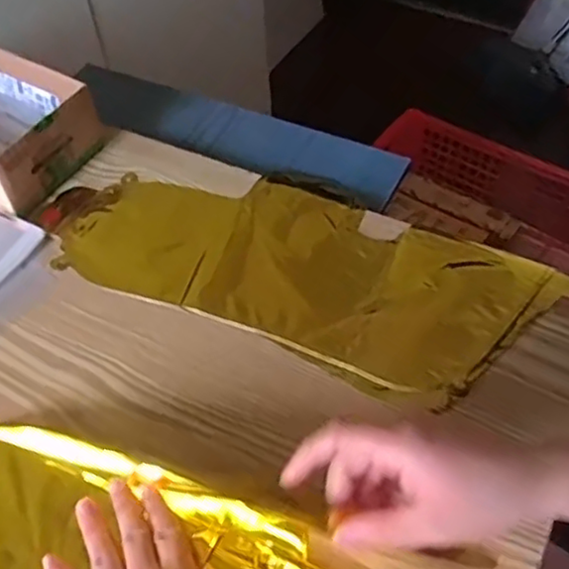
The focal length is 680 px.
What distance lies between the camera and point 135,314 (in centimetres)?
55.0

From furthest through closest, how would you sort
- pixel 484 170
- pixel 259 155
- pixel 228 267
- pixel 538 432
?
pixel 484 170, pixel 259 155, pixel 228 267, pixel 538 432

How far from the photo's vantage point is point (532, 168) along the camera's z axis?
1.043 meters

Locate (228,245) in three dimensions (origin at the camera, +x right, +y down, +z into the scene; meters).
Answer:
(-0.049, -0.034, 0.595)

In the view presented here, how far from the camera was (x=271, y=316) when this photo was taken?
54.4 centimetres

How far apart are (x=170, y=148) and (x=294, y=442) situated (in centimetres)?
33.6

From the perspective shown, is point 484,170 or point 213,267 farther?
point 484,170

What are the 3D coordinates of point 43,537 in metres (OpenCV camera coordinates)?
(-0.156, 0.164, 0.437)

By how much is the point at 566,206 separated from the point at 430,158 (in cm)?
23.5

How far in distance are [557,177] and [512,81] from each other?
1140 mm

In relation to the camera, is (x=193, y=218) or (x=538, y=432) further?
(x=193, y=218)

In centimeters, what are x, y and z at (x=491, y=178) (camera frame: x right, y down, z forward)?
(33.5, -17.1, 110.4)

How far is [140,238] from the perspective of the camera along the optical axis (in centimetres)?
60.0

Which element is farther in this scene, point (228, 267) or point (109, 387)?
point (228, 267)

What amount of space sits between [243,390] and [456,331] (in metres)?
0.169

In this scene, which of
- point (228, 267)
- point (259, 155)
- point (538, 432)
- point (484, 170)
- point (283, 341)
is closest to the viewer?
point (538, 432)

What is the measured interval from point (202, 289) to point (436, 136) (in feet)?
2.300

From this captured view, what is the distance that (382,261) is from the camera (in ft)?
1.855

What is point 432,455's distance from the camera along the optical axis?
1.100 feet

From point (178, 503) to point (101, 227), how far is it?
269 millimetres

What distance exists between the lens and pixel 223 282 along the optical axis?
0.569 meters

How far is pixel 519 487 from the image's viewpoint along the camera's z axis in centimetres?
34.2

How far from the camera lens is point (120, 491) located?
44.8 cm
